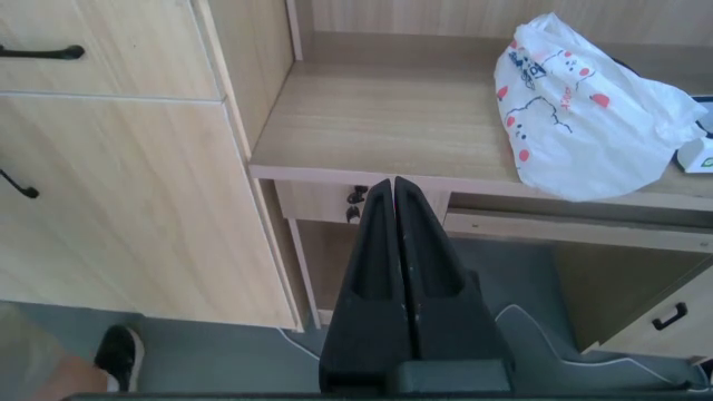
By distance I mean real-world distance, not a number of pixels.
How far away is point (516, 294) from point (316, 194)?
75.2 cm

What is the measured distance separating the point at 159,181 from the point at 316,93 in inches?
11.12

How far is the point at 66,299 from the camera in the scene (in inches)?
32.41

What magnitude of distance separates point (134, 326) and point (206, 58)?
0.81m

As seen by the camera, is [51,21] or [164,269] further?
[164,269]

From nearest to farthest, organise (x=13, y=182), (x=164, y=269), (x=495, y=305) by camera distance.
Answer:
1. (x=13, y=182)
2. (x=164, y=269)
3. (x=495, y=305)

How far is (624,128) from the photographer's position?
0.42 metres

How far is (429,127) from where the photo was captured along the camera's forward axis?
563 millimetres

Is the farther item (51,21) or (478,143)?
(478,143)

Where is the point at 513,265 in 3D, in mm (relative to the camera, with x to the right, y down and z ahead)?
(462, 176, 1086)

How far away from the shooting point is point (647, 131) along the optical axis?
1.366ft

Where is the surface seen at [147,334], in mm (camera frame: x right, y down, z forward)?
(-528, 320, 903)

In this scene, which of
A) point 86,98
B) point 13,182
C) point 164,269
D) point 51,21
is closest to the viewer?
point 51,21

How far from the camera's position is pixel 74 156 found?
0.50m

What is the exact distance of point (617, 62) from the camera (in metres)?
0.44

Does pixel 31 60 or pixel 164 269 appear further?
pixel 164 269

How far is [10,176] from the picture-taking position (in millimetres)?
539

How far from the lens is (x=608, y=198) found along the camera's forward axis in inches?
18.20

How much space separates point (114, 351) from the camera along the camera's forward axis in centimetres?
84.0

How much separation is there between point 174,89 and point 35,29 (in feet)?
0.47

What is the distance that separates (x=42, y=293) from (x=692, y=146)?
1245 mm

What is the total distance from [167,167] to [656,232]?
749mm

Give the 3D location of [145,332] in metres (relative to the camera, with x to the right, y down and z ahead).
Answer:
(-0.536, 0.316, 0.906)
